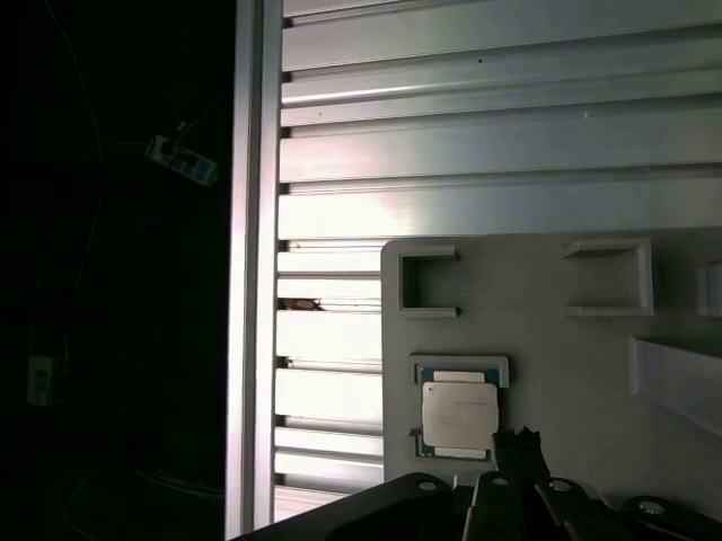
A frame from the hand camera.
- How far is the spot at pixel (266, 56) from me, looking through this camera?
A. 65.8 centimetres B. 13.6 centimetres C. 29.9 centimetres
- C
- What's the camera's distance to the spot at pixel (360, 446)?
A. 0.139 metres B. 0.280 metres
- B
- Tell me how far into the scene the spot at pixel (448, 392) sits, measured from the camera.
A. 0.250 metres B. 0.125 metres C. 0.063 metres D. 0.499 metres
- A
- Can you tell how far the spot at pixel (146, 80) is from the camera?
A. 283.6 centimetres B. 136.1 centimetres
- B
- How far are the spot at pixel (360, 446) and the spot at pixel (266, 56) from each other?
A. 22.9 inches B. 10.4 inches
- B
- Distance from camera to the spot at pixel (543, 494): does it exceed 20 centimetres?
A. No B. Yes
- A
